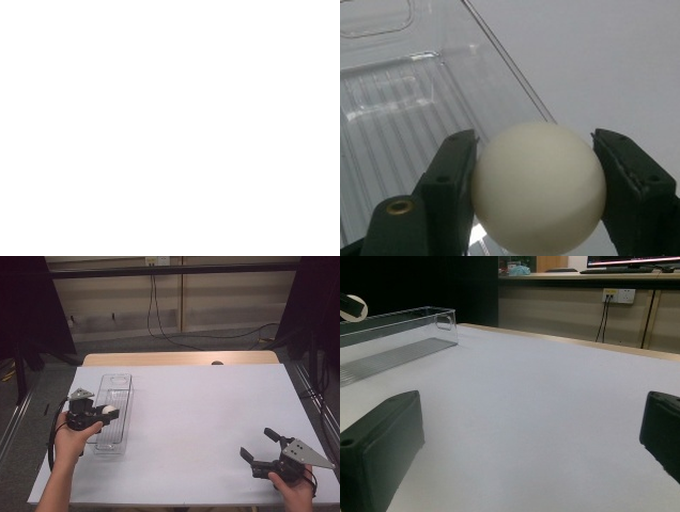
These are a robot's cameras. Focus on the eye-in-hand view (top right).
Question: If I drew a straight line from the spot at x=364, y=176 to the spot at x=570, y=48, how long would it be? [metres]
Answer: The direct distance between the spot at x=364, y=176 and the spot at x=570, y=48 works out to 0.22 metres.

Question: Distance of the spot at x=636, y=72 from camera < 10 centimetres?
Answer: no

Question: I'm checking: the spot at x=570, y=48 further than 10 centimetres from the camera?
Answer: yes

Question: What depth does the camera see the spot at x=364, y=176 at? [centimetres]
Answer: Along the camera's viewing axis, the spot at x=364, y=176 is 19 centimetres out.

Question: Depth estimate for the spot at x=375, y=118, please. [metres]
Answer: The z-distance from the camera to the spot at x=375, y=118 is 0.22 metres.

